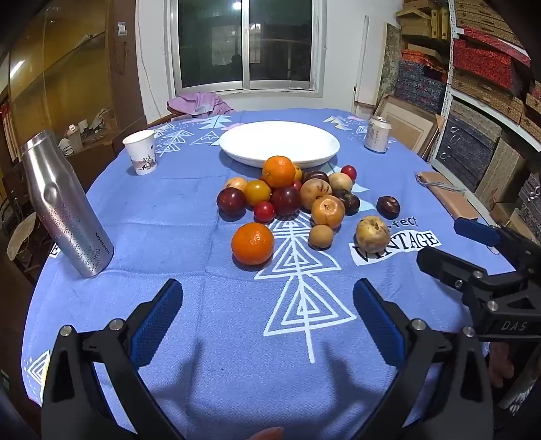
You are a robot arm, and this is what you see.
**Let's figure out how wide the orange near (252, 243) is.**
0.044m, roughly.

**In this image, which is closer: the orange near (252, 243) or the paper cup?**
Looks like the orange.

